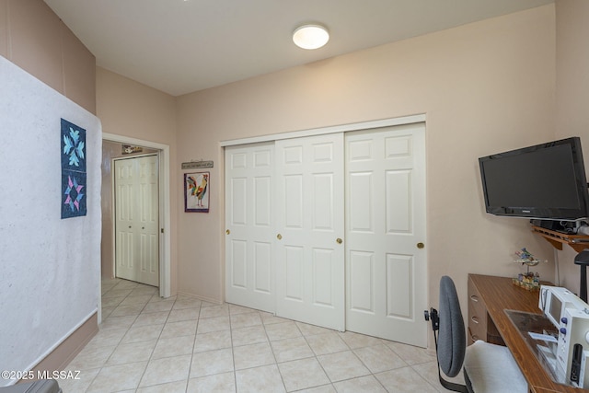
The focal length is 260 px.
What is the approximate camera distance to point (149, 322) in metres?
2.82

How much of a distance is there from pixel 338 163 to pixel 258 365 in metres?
1.94

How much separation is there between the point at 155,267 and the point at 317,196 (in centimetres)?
290

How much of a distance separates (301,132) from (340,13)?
1.11 metres

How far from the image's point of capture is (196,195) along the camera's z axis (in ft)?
11.4

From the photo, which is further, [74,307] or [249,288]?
[249,288]

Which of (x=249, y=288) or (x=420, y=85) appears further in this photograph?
(x=249, y=288)

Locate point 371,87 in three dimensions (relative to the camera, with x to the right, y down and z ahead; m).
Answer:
(0.73, -1.03, 2.46)

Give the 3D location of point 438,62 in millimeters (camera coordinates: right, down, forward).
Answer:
(1237, -1154, 2217)

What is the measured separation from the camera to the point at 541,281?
1.90 meters

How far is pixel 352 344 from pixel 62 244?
2557mm

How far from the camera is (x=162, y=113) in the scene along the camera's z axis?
3488 mm

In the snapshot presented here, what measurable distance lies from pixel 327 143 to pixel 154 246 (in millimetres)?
3110

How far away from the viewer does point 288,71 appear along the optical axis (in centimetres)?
285

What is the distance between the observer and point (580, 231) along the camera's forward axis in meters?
1.43

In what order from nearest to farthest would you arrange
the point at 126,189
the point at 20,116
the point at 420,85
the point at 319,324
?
the point at 20,116 < the point at 420,85 < the point at 319,324 < the point at 126,189

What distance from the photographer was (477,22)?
6.86 feet

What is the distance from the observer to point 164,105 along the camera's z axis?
351 cm

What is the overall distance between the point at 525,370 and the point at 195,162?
3.54 m

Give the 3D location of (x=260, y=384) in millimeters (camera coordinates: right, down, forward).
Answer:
(-243, 1359, 1868)

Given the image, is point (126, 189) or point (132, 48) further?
point (126, 189)

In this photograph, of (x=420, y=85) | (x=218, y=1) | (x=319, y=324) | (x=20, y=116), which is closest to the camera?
(x=20, y=116)

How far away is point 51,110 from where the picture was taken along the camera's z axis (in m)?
1.87
